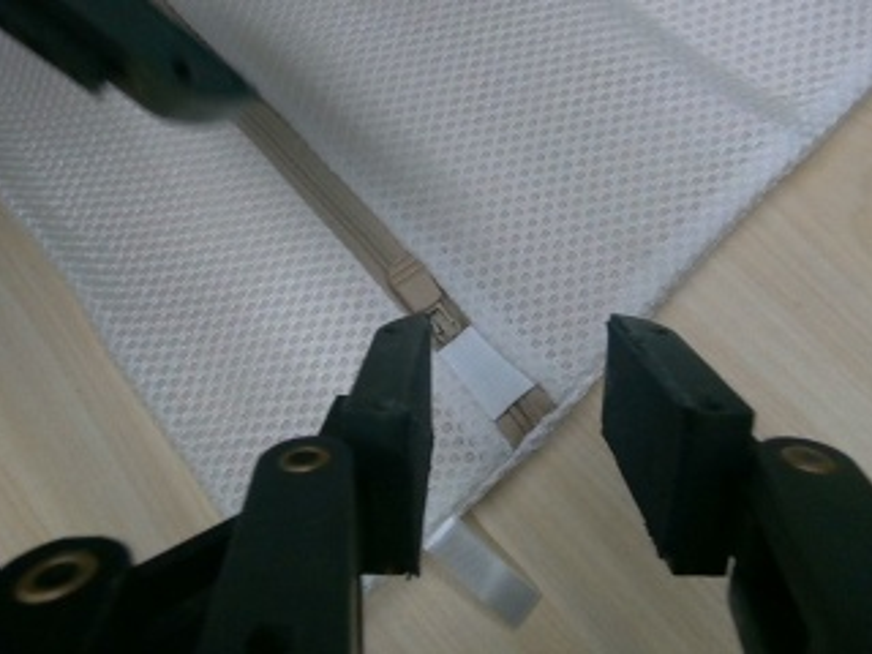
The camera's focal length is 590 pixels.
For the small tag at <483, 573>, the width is 0.5 inches.
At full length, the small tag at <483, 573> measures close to 1.2 inches.
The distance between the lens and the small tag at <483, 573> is 5.9 inches.
